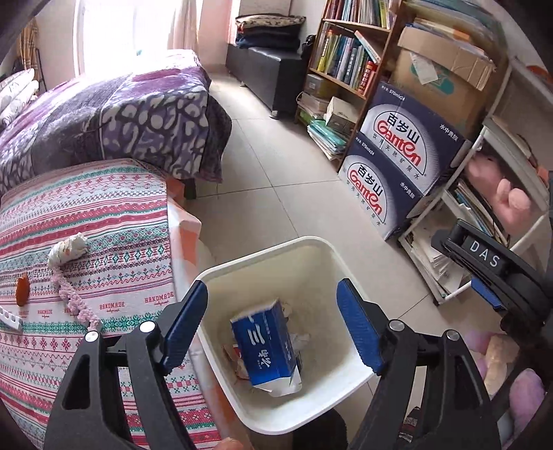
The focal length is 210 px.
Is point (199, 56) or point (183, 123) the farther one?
point (199, 56)

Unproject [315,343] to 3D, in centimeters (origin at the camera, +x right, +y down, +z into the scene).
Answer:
(9.4, 25.2, 41.8)

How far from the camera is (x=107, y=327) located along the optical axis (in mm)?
178

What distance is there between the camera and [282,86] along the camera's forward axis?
943 mm

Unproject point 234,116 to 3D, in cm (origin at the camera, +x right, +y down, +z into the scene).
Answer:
(-21.7, -65.1, 109.3)

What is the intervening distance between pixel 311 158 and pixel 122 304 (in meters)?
0.912

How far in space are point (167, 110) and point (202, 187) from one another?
33.7 cm

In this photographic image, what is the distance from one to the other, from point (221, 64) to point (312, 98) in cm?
163.2

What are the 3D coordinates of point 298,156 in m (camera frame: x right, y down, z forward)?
(0.115, -0.325, 0.916)

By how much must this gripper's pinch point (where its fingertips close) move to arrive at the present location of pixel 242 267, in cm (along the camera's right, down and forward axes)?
(-3.9, 1.5, 14.4)

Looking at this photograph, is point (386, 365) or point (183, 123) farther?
point (183, 123)

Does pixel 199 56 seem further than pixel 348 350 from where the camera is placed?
Yes

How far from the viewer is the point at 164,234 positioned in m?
0.269

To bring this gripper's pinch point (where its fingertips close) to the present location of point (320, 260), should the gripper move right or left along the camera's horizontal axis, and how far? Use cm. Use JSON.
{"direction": "right", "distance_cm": 7.5}

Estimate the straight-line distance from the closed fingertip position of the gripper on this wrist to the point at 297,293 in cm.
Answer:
30.8

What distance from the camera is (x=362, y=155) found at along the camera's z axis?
712 millimetres

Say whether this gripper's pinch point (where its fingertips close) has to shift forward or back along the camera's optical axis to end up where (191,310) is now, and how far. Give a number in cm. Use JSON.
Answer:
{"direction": "back", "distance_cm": 4.2}

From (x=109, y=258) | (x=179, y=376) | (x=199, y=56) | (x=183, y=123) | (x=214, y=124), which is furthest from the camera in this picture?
(x=199, y=56)

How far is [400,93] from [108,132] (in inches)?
32.45

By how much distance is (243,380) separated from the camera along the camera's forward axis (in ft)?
1.178

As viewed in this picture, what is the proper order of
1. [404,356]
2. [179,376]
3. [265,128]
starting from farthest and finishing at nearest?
[265,128]
[179,376]
[404,356]

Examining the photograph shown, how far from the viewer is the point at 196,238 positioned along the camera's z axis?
31.4 centimetres

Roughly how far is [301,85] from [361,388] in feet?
4.298

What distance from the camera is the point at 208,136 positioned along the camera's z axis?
46.6 cm

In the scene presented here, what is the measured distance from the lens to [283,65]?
841mm

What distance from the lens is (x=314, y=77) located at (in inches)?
33.32

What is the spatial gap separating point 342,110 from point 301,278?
29.63 inches
